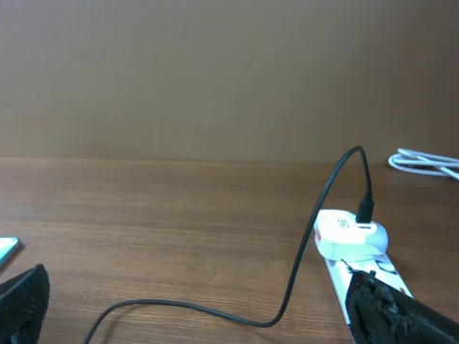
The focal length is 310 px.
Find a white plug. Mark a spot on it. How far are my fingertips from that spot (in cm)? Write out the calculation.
Where the fingertips would meet: pixel (198, 285), depth ≈ 9.5 cm
White plug: pixel (353, 242), depth ≈ 32.4 cm
Forward = object depth - fingertip depth = 32.4 - 9.5 = 22.9 cm
Right of the fingertips ≈ 16.2 cm
Down from the fingertips ≈ 4.0 cm
Total distance = sqrt(forward^2 + right^2 + down^2) = sqrt(22.9^2 + 16.2^2 + 4.0^2) = 28.3 cm
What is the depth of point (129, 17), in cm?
54.5
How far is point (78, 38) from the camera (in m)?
0.567
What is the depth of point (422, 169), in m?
0.596
